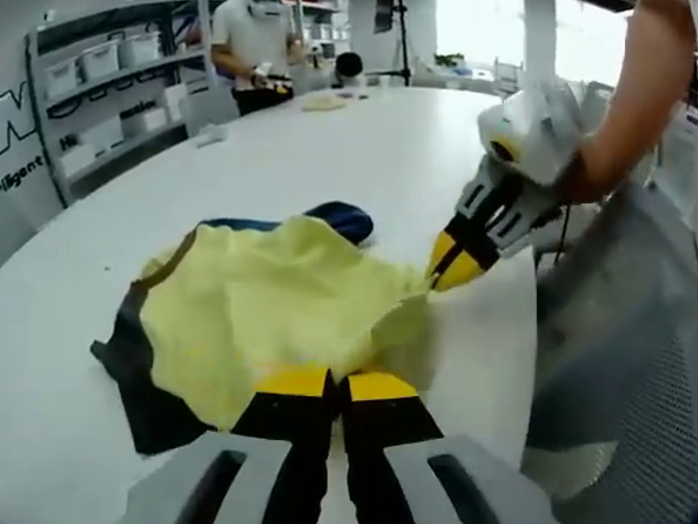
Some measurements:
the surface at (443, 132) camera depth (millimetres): 757
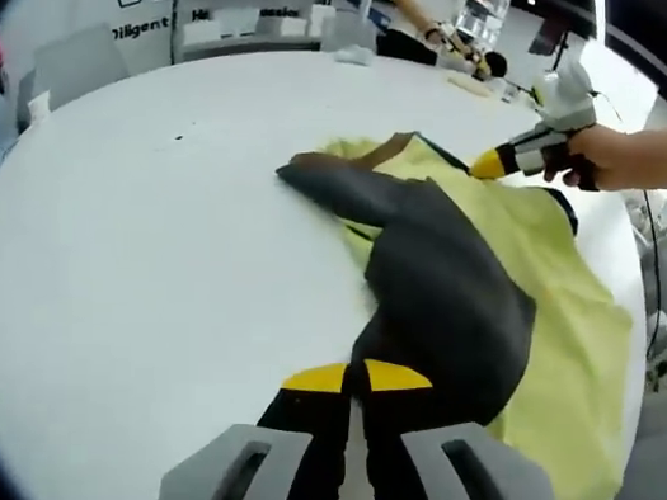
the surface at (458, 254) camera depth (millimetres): 150
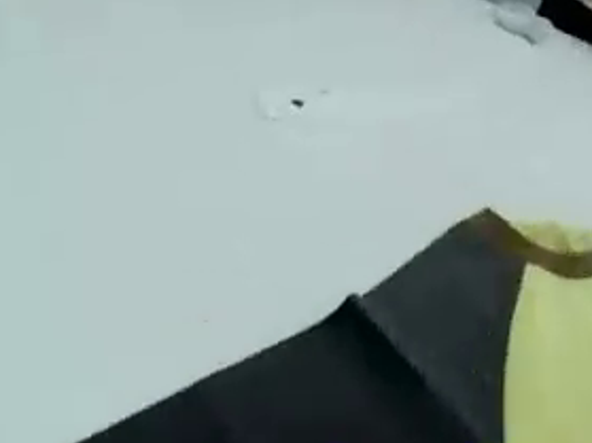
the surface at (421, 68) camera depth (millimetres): 454
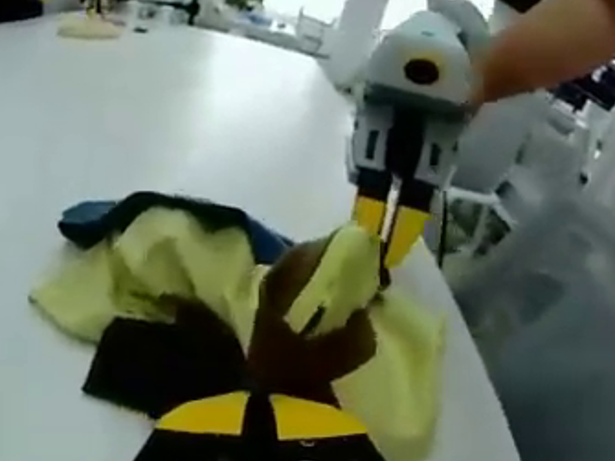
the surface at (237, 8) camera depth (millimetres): 3423
